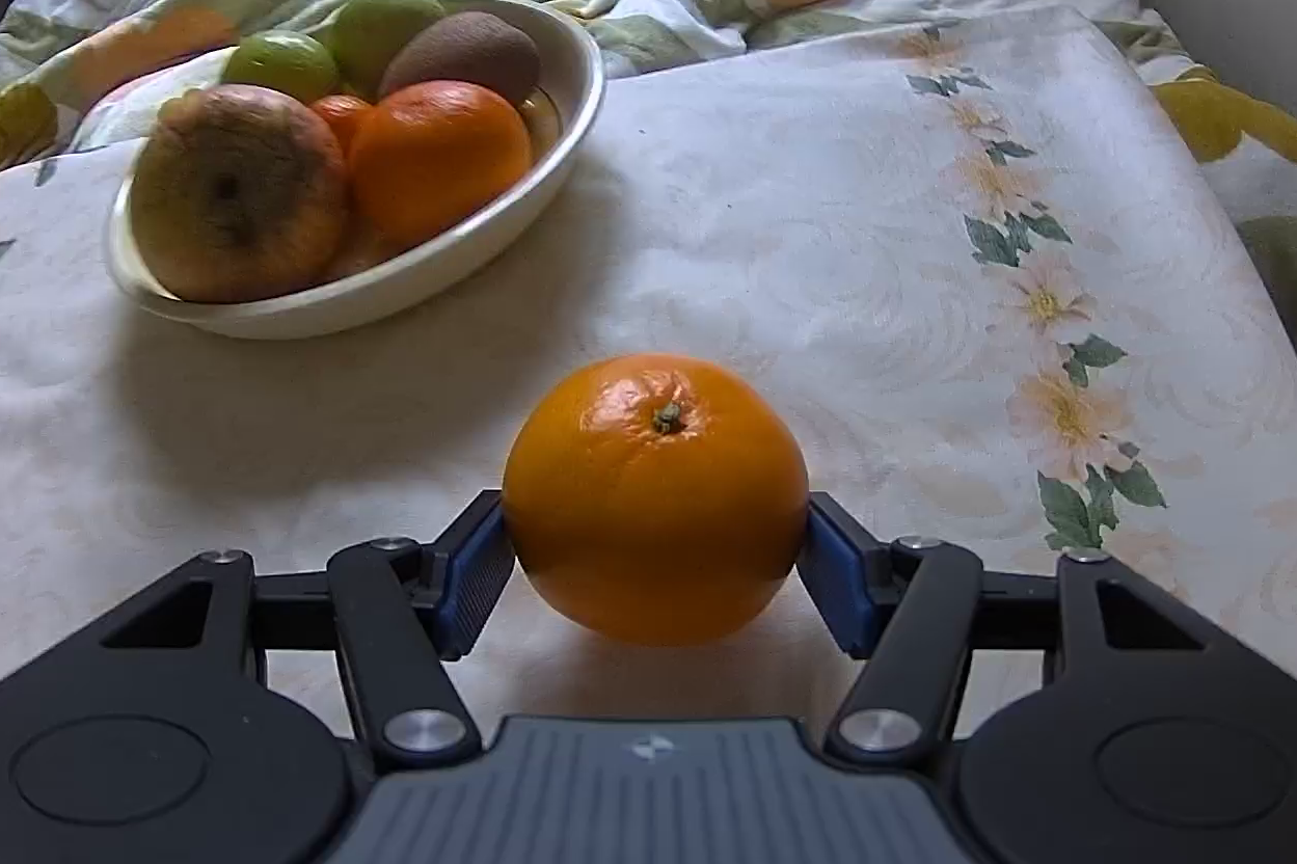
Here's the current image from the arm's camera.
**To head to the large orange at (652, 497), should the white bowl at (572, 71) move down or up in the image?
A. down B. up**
A

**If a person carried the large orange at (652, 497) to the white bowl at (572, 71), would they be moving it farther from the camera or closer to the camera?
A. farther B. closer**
A

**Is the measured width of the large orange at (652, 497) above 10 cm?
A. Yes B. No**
B

